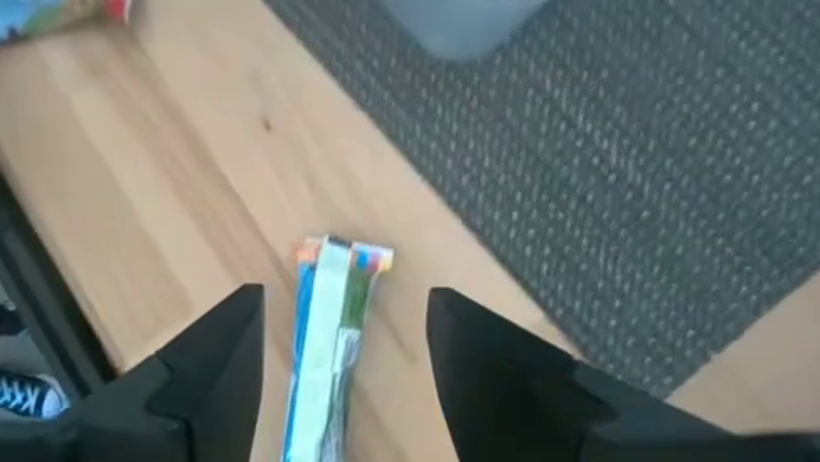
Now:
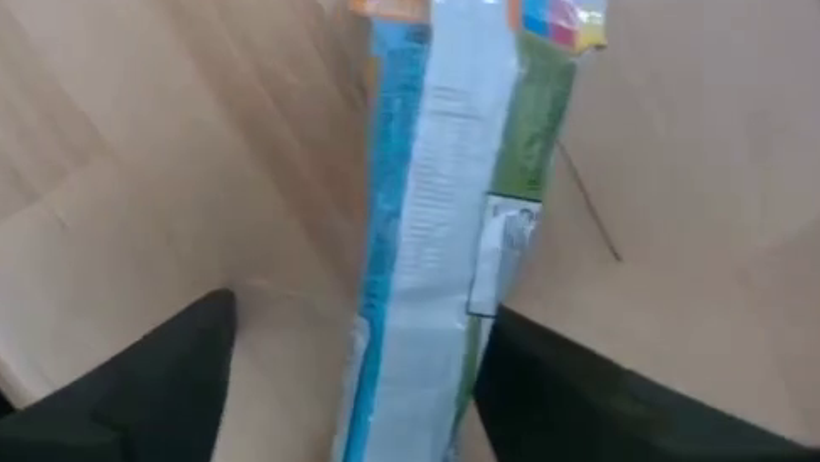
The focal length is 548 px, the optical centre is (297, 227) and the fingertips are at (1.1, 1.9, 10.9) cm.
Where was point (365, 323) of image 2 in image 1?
[294, 377]
